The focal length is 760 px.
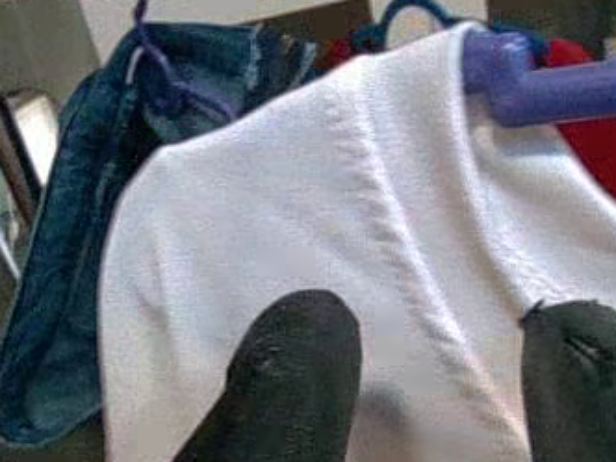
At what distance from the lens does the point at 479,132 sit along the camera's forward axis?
0.461 feet

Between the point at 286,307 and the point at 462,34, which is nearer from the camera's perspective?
the point at 286,307

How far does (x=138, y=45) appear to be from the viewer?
17.80 inches

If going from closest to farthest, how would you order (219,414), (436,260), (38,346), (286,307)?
(219,414)
(286,307)
(436,260)
(38,346)

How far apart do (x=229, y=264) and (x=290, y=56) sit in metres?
0.300

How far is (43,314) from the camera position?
1.481 feet

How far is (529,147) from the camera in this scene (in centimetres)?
13.9

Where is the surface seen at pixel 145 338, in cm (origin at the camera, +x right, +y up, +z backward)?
(-3.1, -2.1, -14.6)

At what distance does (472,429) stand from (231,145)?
72 mm

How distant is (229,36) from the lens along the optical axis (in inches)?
17.36

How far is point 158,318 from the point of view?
14.6cm

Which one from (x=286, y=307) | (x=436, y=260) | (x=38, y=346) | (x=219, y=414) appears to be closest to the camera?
(x=219, y=414)

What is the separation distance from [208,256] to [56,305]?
0.339 m

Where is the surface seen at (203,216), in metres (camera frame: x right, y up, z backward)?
(-0.020, 0.003, -0.149)

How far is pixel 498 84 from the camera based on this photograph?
0.137 meters

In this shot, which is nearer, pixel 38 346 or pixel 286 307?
pixel 286 307

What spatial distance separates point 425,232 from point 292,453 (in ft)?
0.239

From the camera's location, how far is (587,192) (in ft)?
0.441

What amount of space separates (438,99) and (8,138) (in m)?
0.386

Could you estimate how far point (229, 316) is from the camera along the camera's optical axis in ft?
0.461

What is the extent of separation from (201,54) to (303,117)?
1.044 ft

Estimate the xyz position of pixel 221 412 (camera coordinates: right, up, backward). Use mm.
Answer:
(-8, -18, -74)

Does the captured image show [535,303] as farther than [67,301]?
No
